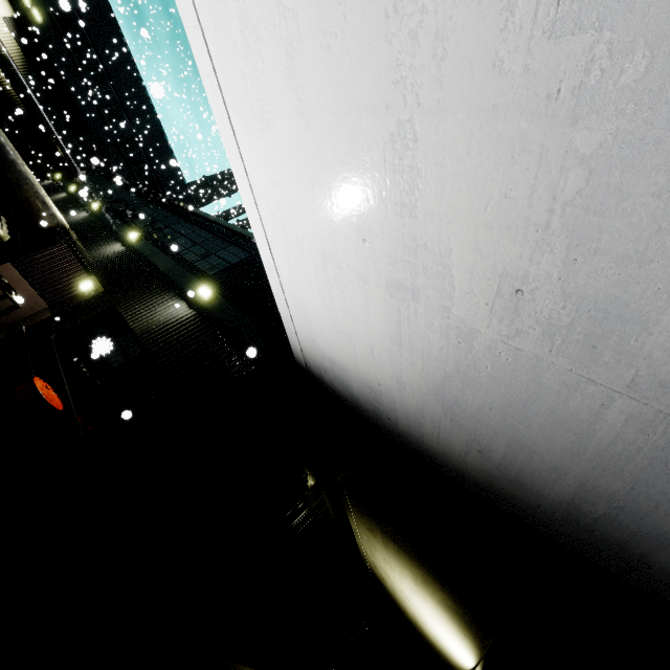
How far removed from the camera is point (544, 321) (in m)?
1.61

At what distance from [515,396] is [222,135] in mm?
3086

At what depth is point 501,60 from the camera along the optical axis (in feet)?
3.90

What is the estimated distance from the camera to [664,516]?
1.70 meters

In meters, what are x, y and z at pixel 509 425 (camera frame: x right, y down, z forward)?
(1.14, 0.59, 2.19)

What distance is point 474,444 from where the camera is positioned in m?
2.61

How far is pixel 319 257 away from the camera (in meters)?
2.82

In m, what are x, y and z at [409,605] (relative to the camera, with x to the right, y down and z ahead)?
(2.00, 7.21, 8.93)

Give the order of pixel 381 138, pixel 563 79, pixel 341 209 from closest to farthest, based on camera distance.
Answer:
pixel 563 79
pixel 381 138
pixel 341 209

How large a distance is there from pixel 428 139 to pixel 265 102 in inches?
52.7

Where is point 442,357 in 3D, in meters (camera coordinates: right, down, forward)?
(0.75, 0.16, 2.33)

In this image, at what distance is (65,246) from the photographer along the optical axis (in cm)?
1298

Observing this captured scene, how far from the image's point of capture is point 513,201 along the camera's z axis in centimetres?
142

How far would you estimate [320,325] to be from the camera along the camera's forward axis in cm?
354

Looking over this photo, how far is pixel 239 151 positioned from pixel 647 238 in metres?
2.83

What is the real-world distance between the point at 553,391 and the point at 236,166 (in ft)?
9.93

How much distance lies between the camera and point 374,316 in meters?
2.69

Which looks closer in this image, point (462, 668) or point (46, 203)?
point (462, 668)

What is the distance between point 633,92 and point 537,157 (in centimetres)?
30

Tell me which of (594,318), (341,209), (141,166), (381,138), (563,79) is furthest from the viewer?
(141,166)

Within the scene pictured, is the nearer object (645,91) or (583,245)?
(645,91)

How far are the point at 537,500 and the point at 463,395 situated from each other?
0.93 metres

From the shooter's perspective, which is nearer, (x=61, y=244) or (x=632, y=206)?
(x=632, y=206)
